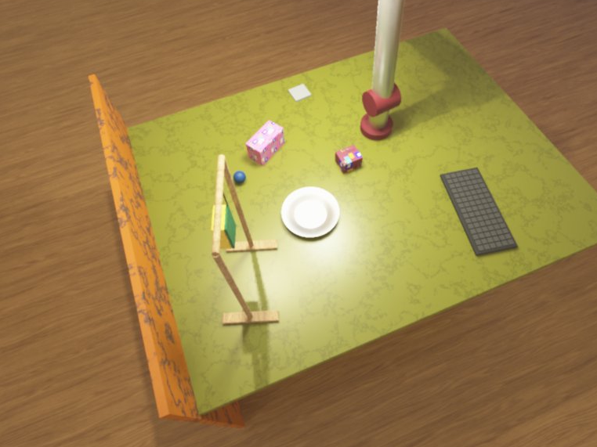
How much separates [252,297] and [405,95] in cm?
95.8

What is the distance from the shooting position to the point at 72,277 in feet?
6.590

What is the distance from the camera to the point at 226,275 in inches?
32.62

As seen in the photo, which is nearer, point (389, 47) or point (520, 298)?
point (389, 47)

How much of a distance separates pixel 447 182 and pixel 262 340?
2.553 ft

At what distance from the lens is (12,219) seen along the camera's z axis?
218.7 cm

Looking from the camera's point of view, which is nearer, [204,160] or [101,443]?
[204,160]

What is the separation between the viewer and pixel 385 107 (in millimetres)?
1299

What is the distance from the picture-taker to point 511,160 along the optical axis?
136.3cm

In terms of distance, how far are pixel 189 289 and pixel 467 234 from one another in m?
0.862

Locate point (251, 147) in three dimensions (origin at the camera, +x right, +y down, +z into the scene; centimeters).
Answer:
(-16.0, -25.5, 134.4)

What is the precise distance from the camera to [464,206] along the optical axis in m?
1.268

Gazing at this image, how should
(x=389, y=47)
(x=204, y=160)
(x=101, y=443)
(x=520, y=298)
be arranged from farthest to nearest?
(x=520, y=298)
(x=101, y=443)
(x=204, y=160)
(x=389, y=47)

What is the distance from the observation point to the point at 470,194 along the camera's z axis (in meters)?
1.287

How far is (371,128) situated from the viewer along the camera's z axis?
4.629 feet

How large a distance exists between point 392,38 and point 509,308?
1364 millimetres

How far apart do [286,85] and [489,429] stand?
1604mm

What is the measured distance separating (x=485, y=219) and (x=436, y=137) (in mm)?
358

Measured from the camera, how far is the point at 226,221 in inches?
34.48

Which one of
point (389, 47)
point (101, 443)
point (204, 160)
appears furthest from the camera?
point (101, 443)

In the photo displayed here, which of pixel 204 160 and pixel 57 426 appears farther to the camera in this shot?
pixel 57 426

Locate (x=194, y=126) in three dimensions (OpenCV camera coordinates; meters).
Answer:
(-0.389, -0.363, 1.497)

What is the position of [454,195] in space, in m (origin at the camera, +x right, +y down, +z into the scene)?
(0.504, -0.091, 1.288)
